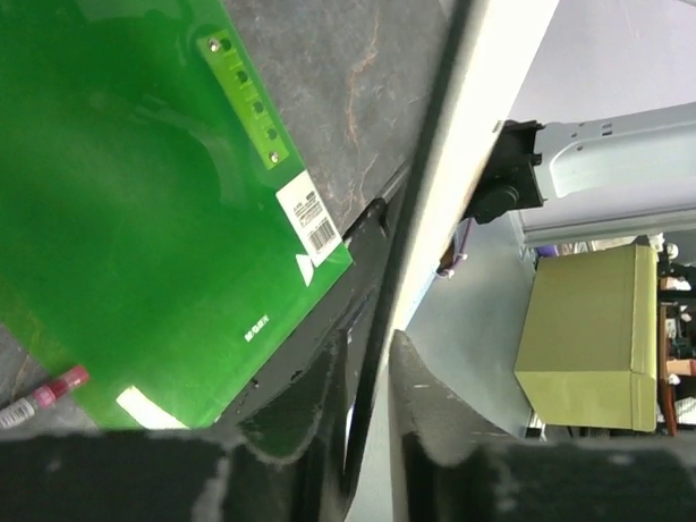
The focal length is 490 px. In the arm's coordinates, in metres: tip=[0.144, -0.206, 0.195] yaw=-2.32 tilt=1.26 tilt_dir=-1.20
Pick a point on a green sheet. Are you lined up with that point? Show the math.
Green sheet: pixel (94, 159)
Going straight down, the gripper lands at: (82, 343)
Offset right in the picture ≈ -0.002 m
Offset up in the picture ≈ 0.103 m
Picture right, in the arm's axes = (cos(yaw), sin(yaw)) = (cos(-2.32), sin(-2.32)) = (-0.681, -0.732)
Picture up, in the arm's axes = (-sin(yaw), cos(yaw)) = (0.732, -0.681)
Move = offset right × picture right + offset up × picture up = -0.002 × (-0.681, -0.732) + 0.103 × (0.732, -0.681) = (0.077, -0.069) m
New position = tip + move = (0.144, -0.206) + (0.077, -0.069) = (0.221, -0.275) m
Distance to move = √(0.077² + (-0.069)²) = 0.103 m
Lined up (within 0.02 m)? 0.103 ≥ 0.02, so no
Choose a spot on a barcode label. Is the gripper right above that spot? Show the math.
Barcode label: pixel (300, 201)
Going straight down, the gripper lands at: (82, 343)
Offset right in the picture ≈ 0.158 m
Offset up in the picture ≈ 0.115 m
Picture right, in the arm's axes = (cos(yaw), sin(yaw)) = (cos(-2.32), sin(-2.32)) = (-0.681, -0.732)
Picture up, in the arm's axes = (-sin(yaw), cos(yaw)) = (0.732, -0.681)
Move = offset right × picture right + offset up × picture up = 0.158 × (-0.681, -0.732) + 0.115 × (0.732, -0.681) = (-0.023, -0.194) m
New position = tip + move = (0.144, -0.206) + (-0.023, -0.194) = (0.121, -0.400) m
Distance to move = √((-0.023)² + (-0.194)²) = 0.195 m
Lined up (within 0.02 m)? 0.195 ≥ 0.02, so no
